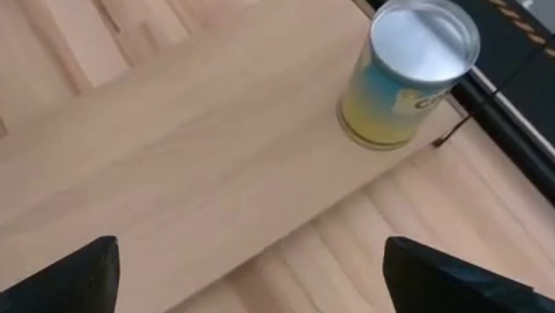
Q1. What's the as-the-crow-flies distance from the spot at pixel (4, 300) to the shelf at (179, 161)? Answer in cm.
A1. around 29.1 cm

Q2. What distance is the spot at pixel (123, 45) from the camera at? Answer in cm.
A2. around 44.6 cm

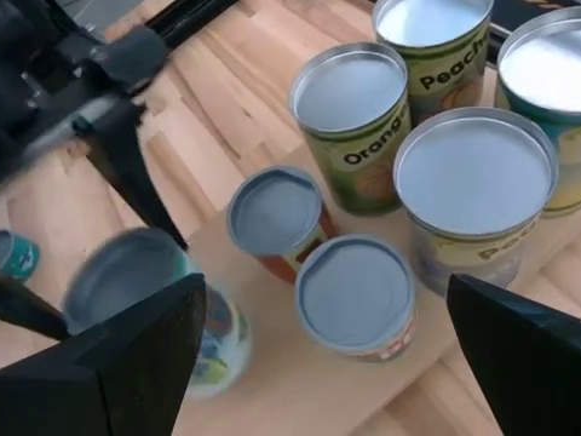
Q3. What's the as-the-crow-flies distance from the shelved cans at (475, 182) to the spot at pixel (110, 349)? Answer in cm.
A3. around 16.2 cm

Q4. What distance is the spot at pixel (67, 319) from the camera at? Answer in cm.
A4. around 18.5 cm

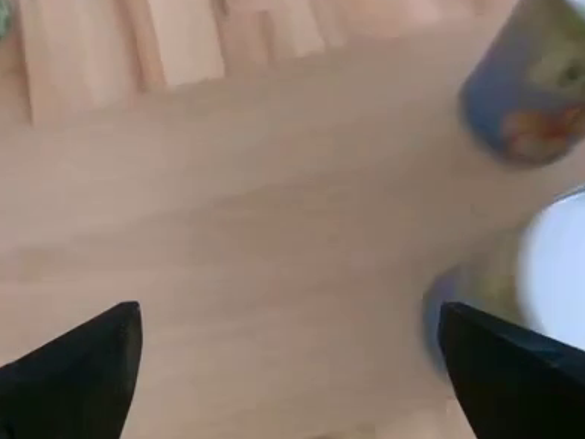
Q5. What's the as-the-crow-flies distance from the spot at pixel (73, 48) to the spot at pixel (37, 162)? Answer in cm.
A5. around 12.1 cm

Q6. What distance is the spot at pixel (124, 265) from the camera at? Answer in cm.
A6. around 23.8 cm

